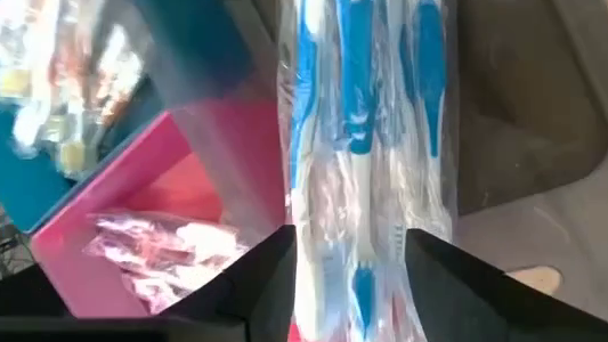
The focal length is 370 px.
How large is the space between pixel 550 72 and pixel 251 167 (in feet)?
0.43

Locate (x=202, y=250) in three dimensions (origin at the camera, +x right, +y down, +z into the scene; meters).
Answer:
(-0.064, 0.050, 0.235)

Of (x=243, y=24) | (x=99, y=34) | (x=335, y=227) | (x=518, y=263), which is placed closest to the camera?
(x=335, y=227)

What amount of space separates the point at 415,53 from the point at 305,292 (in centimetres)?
9.1

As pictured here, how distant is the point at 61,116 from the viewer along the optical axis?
0.932 feet

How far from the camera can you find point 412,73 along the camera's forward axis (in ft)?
0.42

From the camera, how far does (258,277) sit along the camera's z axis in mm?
73

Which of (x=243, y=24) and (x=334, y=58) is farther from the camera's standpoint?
(x=243, y=24)

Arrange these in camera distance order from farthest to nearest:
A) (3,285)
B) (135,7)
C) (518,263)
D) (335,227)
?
(3,285) → (518,263) → (135,7) → (335,227)

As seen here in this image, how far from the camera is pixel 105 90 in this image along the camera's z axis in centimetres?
27.1

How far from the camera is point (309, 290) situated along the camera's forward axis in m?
0.12

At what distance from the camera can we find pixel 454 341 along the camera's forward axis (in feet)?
0.24

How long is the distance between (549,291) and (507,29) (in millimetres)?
128

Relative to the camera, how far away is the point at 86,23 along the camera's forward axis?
0.24 meters

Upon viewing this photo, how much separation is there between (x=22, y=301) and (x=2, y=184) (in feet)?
7.83

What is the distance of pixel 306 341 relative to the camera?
0.422ft

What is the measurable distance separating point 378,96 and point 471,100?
0.07m

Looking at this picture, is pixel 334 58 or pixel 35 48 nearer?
pixel 334 58

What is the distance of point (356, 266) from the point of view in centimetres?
12.1

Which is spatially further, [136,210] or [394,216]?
[136,210]

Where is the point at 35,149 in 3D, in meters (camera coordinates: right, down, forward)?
(-0.215, -0.017, 0.302)

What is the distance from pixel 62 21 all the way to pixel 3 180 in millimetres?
165

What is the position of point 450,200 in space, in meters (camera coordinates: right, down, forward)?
(0.058, 0.012, 0.144)
